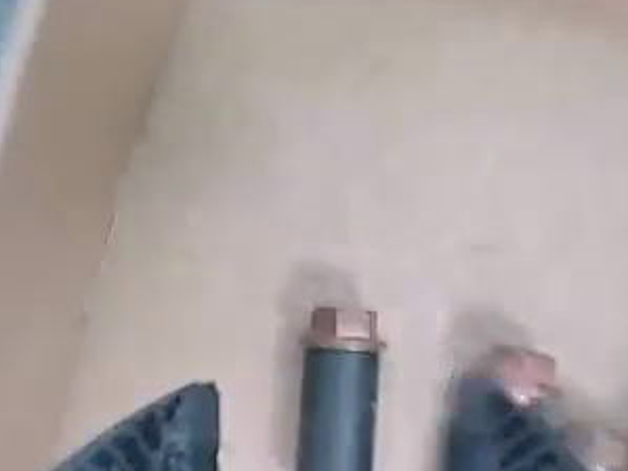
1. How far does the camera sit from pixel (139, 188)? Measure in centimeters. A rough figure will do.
The depth is 24 cm.
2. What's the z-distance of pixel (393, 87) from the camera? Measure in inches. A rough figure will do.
About 9 in from the camera.
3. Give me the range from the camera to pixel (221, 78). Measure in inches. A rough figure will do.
Around 10 in.
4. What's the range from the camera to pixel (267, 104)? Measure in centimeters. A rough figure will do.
24 cm from the camera.
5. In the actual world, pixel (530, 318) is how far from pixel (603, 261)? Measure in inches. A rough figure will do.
It's about 1 in.
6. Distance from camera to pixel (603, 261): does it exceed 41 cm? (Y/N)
N.
